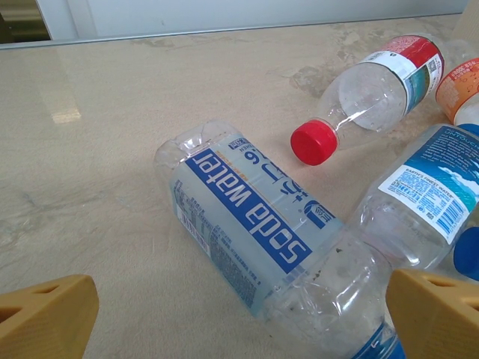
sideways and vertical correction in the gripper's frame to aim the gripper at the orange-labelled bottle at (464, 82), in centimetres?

20.1 cm to the right and 3.5 cm up

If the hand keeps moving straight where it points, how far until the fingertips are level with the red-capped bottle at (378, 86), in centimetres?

16.6 cm

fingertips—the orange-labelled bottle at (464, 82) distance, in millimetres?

287 mm

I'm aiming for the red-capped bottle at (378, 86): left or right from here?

right

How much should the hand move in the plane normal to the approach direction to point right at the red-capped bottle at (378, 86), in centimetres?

10.9 cm to the right and 3.7 cm up

